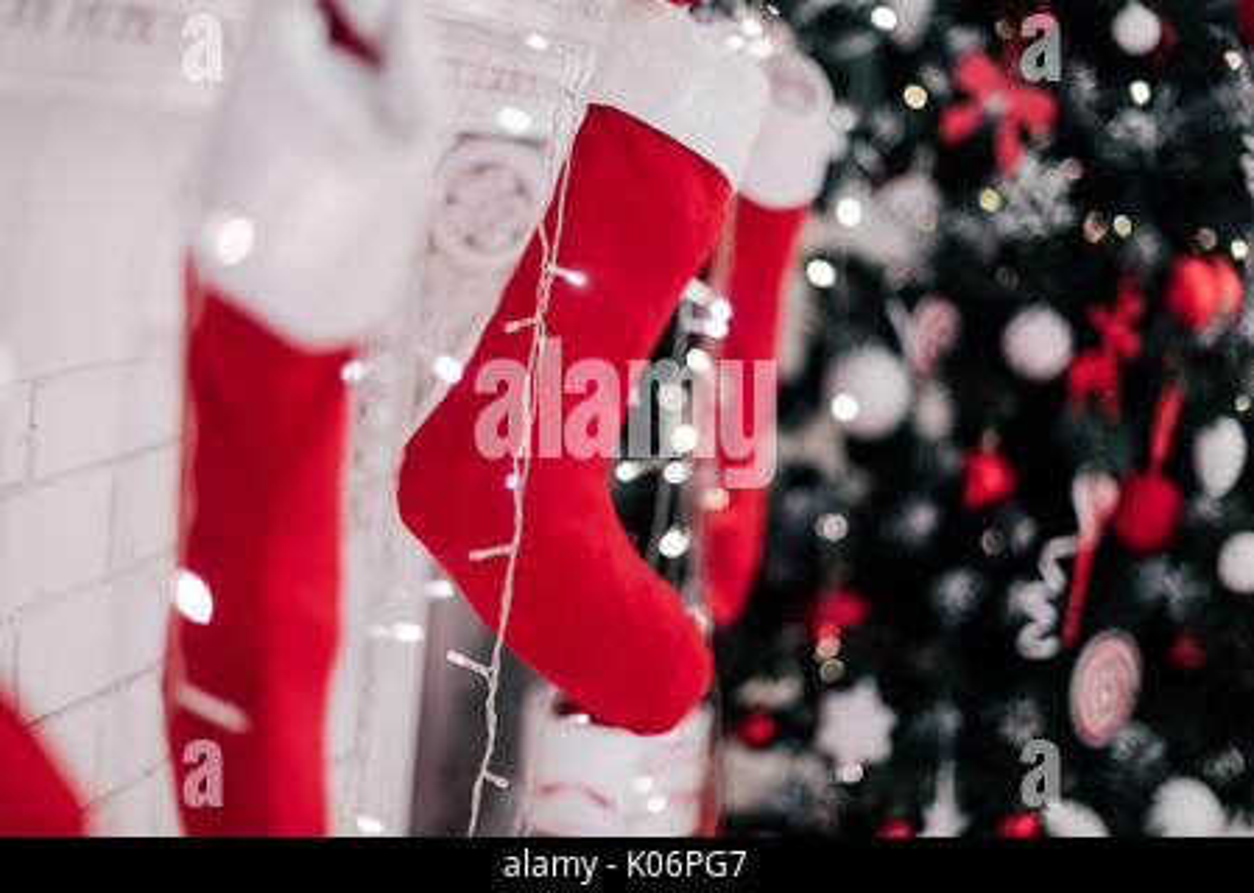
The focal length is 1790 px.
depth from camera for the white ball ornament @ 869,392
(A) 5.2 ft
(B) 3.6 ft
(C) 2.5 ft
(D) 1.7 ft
A
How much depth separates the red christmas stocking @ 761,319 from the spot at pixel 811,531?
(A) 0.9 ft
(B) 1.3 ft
B
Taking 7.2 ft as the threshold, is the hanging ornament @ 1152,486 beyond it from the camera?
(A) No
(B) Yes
A
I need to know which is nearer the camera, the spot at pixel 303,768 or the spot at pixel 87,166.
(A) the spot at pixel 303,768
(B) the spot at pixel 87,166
A
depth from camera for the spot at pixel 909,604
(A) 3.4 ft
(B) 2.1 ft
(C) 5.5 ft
C
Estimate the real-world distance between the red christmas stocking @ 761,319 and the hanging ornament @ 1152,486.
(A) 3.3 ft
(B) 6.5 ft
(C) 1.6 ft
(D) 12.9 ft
C
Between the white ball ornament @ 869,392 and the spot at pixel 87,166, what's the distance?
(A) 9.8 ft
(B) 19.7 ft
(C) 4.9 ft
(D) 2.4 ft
D
